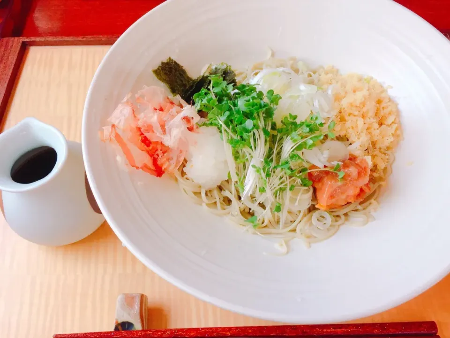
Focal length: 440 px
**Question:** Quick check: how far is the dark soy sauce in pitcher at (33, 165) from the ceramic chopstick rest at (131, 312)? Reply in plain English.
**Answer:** About 4.4 in.

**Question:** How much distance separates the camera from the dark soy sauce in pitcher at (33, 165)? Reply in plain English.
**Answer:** It's about 11.2 in away.

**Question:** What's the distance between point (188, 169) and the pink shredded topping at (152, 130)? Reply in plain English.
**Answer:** Just about 1.4 in.

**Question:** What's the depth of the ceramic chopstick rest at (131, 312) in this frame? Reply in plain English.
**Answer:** Approximately 10.7 in.

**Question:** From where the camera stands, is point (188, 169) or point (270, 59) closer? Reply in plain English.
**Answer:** The nearer one is point (188, 169).

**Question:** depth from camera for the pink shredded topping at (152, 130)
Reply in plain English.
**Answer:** Its depth is about 11.0 in.

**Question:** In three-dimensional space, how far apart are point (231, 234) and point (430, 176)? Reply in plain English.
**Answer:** 5.3 in

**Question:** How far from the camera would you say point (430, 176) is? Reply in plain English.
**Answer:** Its depth is about 11.3 in.

